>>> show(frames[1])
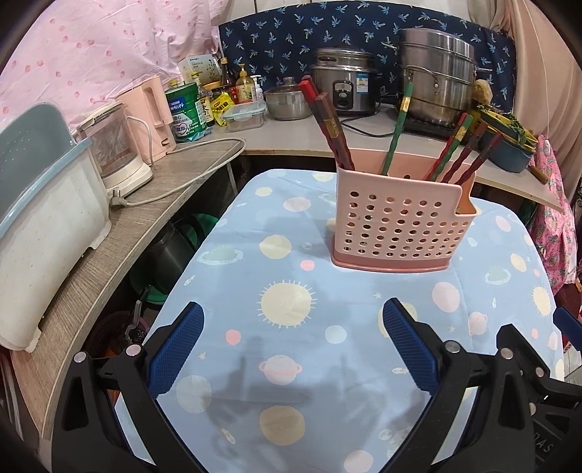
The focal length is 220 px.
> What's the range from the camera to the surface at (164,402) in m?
0.175
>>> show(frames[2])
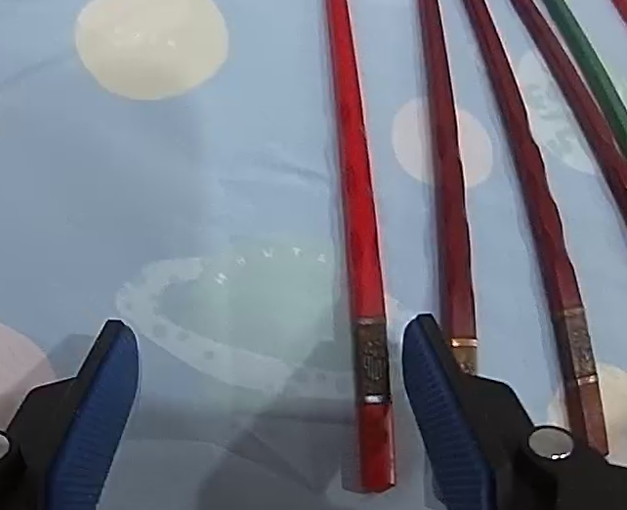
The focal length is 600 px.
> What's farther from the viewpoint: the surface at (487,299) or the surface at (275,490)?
surface at (487,299)
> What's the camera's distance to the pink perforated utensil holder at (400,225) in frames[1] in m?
0.232
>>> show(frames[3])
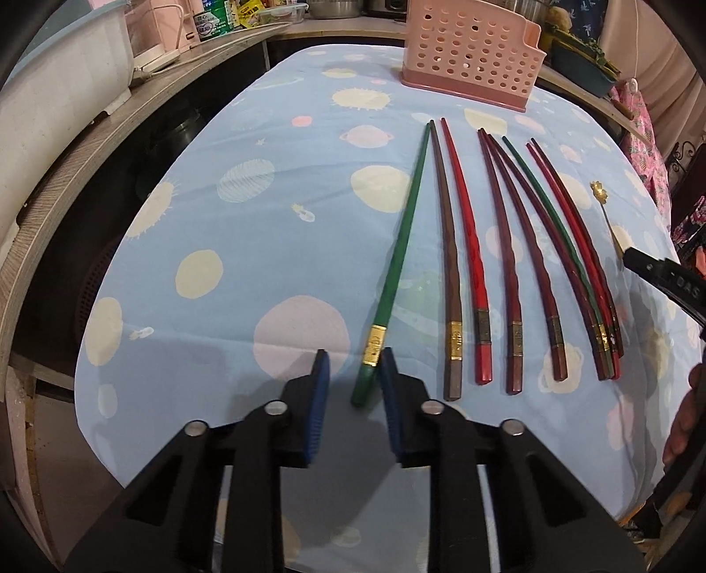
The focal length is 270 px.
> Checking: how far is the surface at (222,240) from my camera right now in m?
0.159
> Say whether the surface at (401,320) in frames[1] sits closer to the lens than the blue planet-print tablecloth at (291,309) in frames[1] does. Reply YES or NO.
YES
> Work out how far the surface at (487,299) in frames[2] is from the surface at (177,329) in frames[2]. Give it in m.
0.077
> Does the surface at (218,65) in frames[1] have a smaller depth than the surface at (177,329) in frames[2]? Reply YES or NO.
NO
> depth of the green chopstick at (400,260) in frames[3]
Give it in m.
0.151
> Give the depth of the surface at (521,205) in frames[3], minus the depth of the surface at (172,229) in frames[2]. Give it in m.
0.028
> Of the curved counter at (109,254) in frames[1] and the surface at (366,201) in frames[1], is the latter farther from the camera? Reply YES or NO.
NO
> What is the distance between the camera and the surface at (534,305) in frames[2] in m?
0.150
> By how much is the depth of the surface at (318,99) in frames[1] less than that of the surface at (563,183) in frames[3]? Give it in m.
0.052
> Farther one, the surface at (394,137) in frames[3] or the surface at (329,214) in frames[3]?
surface at (394,137) in frames[3]
